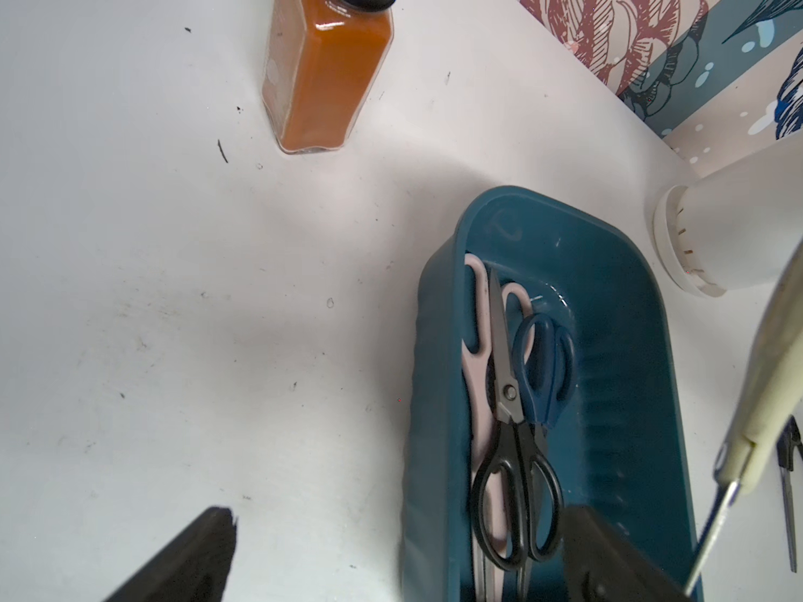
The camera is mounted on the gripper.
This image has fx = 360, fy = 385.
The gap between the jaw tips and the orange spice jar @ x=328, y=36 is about 16.9 cm.
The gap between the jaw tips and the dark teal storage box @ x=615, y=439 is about 21.0 cm.
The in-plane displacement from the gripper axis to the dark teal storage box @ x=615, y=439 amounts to 14.6 cm to the right and 9.2 cm down.
